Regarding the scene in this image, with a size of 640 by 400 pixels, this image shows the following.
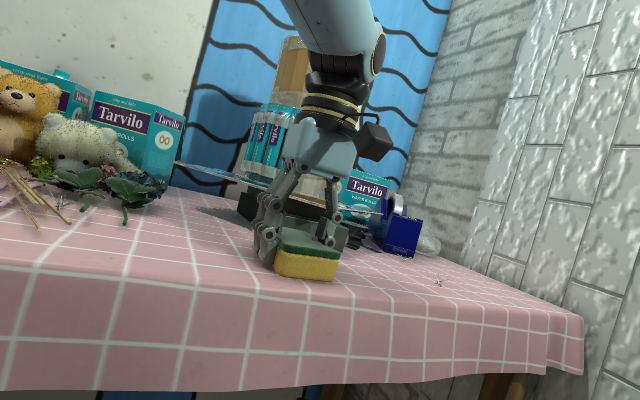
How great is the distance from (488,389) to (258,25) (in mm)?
875

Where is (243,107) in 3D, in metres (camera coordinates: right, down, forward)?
(-0.184, -0.222, 0.817)

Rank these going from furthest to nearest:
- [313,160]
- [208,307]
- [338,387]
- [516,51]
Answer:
[338,387] → [516,51] → [313,160] → [208,307]

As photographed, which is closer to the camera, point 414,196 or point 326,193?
point 326,193

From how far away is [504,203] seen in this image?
2.355 ft

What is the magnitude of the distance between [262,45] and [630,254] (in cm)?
81.3

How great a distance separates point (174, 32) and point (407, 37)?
619 mm

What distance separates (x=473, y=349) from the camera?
1.361 ft

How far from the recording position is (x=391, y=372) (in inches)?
13.48

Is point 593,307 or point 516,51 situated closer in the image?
point 593,307

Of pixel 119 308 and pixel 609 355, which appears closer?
pixel 119 308

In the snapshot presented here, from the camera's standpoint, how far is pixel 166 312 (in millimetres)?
250

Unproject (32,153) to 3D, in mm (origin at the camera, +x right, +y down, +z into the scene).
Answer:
(-442, -71, 523)

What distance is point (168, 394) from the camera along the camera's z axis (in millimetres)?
851

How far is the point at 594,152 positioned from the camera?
1.926 feet

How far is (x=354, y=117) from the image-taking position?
0.35 meters

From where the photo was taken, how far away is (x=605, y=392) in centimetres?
50.4

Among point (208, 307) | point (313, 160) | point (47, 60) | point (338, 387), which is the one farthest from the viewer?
point (338, 387)

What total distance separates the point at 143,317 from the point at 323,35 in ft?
0.86

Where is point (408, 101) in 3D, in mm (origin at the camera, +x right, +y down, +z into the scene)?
(261, -291, 1005)

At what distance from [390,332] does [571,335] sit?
362 mm

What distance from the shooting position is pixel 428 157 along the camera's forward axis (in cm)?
95.8

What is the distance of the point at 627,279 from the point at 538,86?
1.330 ft
